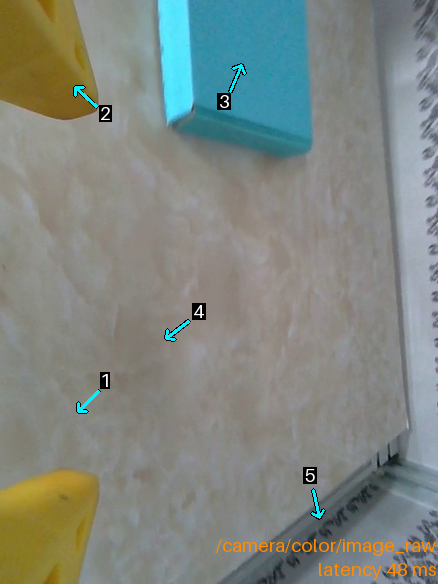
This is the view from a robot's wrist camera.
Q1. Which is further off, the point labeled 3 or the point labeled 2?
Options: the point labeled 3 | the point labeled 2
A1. the point labeled 3

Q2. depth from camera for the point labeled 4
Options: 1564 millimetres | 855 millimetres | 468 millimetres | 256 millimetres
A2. 256 millimetres

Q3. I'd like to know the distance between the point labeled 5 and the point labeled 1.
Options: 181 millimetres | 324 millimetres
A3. 324 millimetres

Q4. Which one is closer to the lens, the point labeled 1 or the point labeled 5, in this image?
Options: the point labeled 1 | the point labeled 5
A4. the point labeled 1

